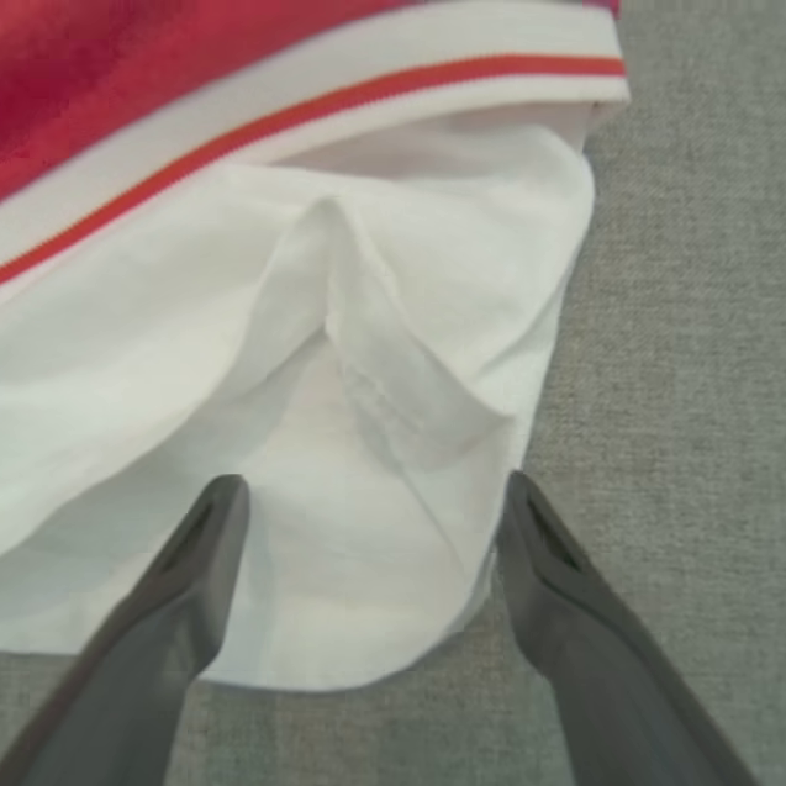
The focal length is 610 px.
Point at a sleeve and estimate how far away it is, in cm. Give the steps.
Position in the image: (173, 372)
Opposite edges: (171, 103), (418, 658)
Span in the image = sqrt((418 - 171)^2 + (658 - 103)^2) = 607 px
Actual span: about 11.0 cm
Distance from the camera = focal length * actual span / span in the image = 610 * 11.0 / 607 = 11.1 cm
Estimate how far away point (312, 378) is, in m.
0.12
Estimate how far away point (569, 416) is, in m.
0.12
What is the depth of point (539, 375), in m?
0.11
